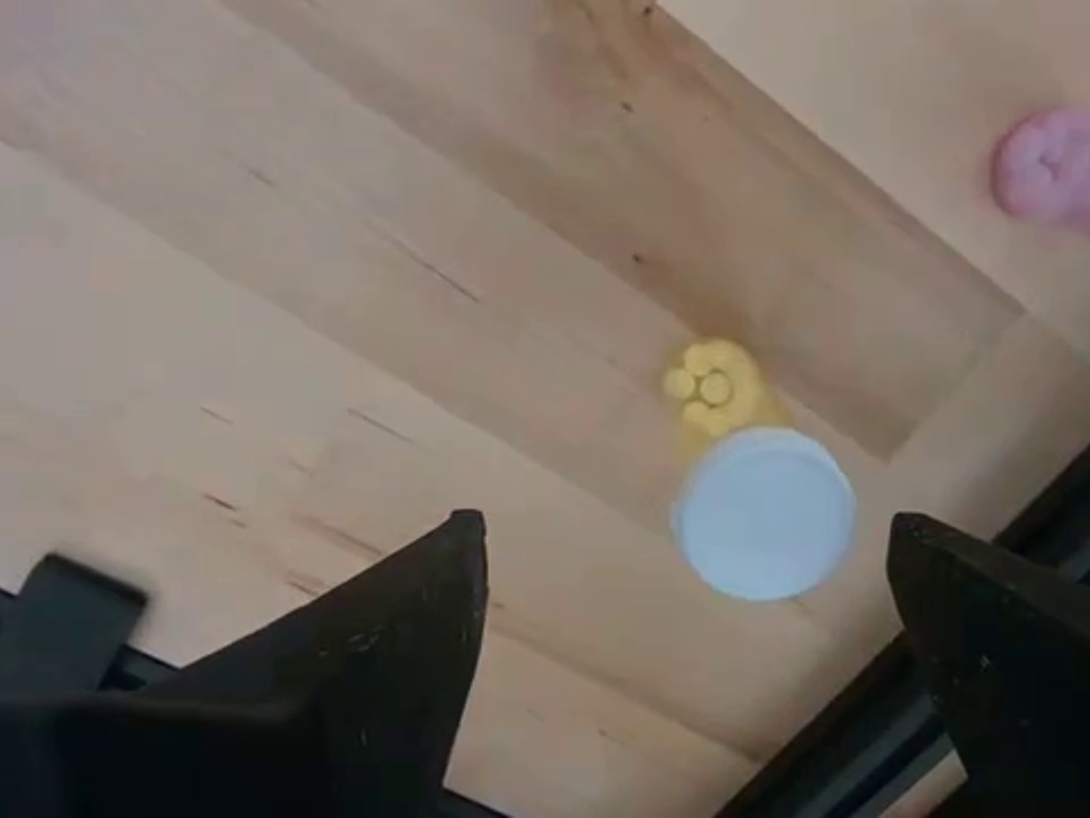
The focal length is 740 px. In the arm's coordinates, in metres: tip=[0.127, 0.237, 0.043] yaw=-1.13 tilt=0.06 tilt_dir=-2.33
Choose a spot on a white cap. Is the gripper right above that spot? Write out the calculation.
White cap: pixel (764, 510)
Spot straight below the gripper: (703, 536)
Gap right in the picture ≈ 0.009 m
Gap up in the picture ≈ 0.007 m
Picture right, in the arm's axes = (cos(yaw), sin(yaw)) = (cos(-1.13), sin(-1.13)) = (0.427, -0.904)
Picture up, in the arm's axes = (-sin(yaw), cos(yaw)) = (0.904, 0.427)
Move = gap right · picture right + gap up · picture up = 0.009 · (0.427, -0.904) + 0.007 · (0.904, 0.427) = (0.010, -0.005) m
Goal = tip + move = (0.127, 0.237) + (0.010, -0.005) = (0.137, 0.232) m
Length of the move = √(0.010² + (-0.005)²) = 0.011 m
Lined up (within 0.02 m)? 0.011 < 0.02, so yes
